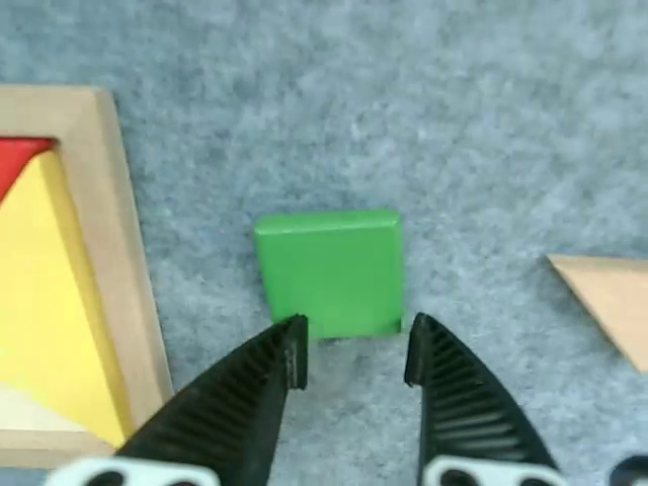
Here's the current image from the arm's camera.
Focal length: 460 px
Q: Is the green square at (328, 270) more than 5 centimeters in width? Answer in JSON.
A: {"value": false}
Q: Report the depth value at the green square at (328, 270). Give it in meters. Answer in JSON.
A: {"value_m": 0.114}
